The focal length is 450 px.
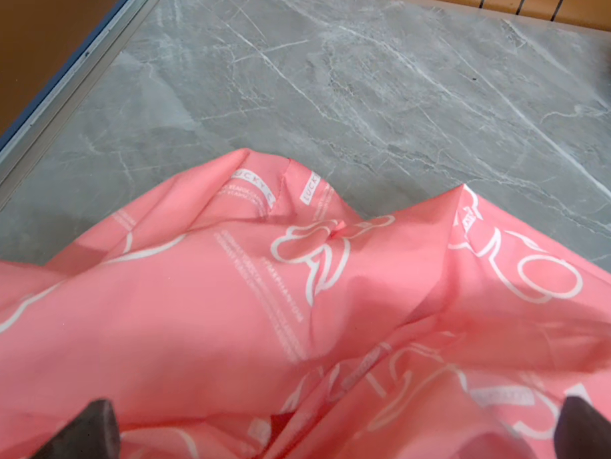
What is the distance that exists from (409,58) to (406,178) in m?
0.12

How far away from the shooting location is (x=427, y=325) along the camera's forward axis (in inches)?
7.22

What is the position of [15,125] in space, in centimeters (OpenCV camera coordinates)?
(-21.9, -7.6, 35.4)

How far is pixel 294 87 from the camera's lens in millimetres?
330

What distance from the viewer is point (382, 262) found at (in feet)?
0.53

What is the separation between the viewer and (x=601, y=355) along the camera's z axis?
0.13 meters

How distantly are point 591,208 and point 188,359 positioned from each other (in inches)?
10.31

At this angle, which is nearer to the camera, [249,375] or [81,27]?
[249,375]

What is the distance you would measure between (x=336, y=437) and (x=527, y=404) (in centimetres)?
6.3

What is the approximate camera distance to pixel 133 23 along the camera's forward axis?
369 mm

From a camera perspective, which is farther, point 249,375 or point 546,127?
point 546,127

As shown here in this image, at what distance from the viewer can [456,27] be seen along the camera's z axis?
37.6 cm

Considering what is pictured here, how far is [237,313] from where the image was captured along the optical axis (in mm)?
152

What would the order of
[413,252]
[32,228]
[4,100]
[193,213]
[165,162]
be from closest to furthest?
1. [413,252]
2. [193,213]
3. [32,228]
4. [165,162]
5. [4,100]

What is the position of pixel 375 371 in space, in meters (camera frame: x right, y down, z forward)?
(0.027, 0.048, 0.173)

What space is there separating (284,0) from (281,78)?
102 millimetres

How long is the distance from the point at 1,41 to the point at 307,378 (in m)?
0.32

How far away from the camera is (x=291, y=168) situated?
0.21 meters

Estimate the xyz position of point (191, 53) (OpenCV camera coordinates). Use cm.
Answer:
(-8.9, -13.0, 34.7)

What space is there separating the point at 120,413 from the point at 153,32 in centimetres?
29.9

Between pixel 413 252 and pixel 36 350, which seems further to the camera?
pixel 413 252

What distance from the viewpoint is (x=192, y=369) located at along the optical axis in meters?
0.15

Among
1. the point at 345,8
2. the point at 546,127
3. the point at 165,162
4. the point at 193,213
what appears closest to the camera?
the point at 193,213
